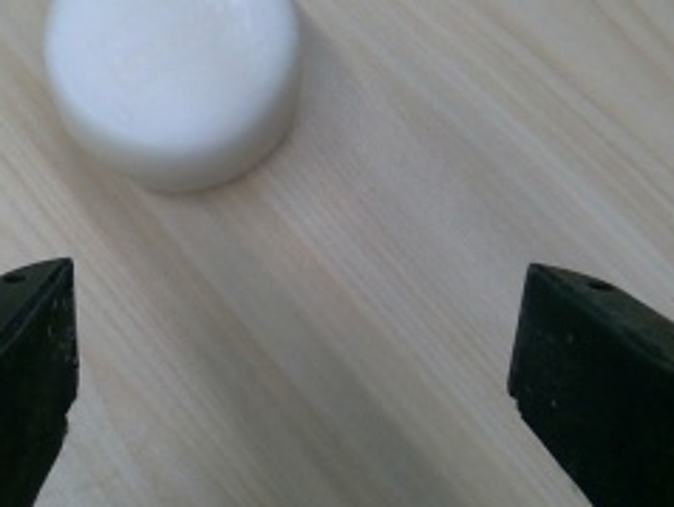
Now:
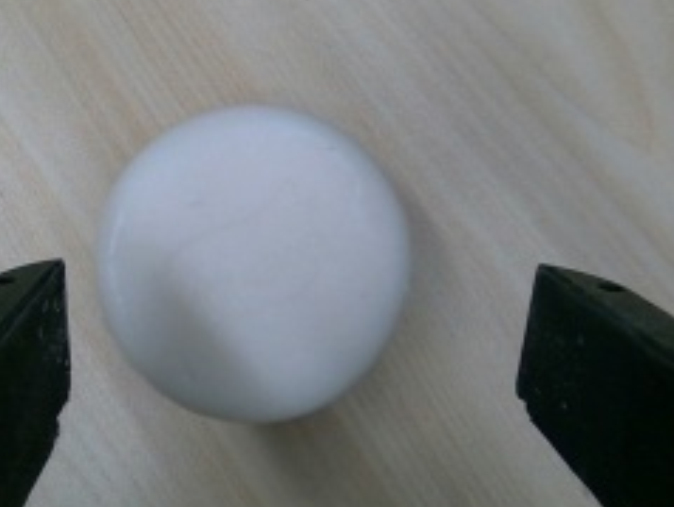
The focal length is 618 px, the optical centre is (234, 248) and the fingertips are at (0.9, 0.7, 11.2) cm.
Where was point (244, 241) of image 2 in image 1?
[160, 15]
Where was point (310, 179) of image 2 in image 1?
out of view
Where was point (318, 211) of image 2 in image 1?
out of view
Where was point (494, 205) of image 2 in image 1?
[380, 21]
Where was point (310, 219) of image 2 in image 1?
out of view
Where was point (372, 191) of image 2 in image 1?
out of view
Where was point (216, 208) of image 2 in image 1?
out of view
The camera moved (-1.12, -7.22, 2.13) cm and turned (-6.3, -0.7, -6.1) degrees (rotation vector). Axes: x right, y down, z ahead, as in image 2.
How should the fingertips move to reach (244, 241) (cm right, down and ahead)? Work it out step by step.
In image 1: (160, 15)
Lens distortion: small
Corrected for the turn = (160, 15) rotated by (6.3, 0.7, 6.1) degrees = (194, -72)
Shift in y = -72 - 241 = -313 px
Pixels from centre = -72 - 248 = -320 px
Depth = (focal length * move down - pixels from centre * move ahead) / shift = (618 * (-7.22) - (-320) * 2.13) / (-313) = (-4461.96 - (-681.6)) / (-313) = -3780.36 / (-313) = 12.1 cm
Right of the camera = (x - centre x) * depth / focal length = (244 - 234) * 12.1 / 618 = 0.2 cm
Down from the camera = (y - centre y) * depth / focal length = (241 - 248) * 12.1 / 618 = -0.1 cm
From the fingertips = (right, down, depth) - fingertips = (0.2, -0.1, 12.1) - (0.9, 0.7, 11.2) = (-0.7, -0.8, 0.9) cm
Between the fingers? maybe
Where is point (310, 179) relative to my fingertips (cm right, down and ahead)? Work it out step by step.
In image 1: out of view, so can't triangulate
Depth by eye ≈ 12.2 cm
Right of the camera = (x - centre x) * depth / focal length = (310 - 234) * 12.2 / 618 = 1.5 cm
Down from the camera = (y - centre y) * depth / focal length = (179 - 248) * 12.2 / 618 = -1.4 cm
From the fingertips = (right, down, depth) - fingertips = (1.5, -1.4, 12.2) - (0.9, 0.7, 11.2) = (0.6, -2.1, 1.0) cm
Between the fingers? no
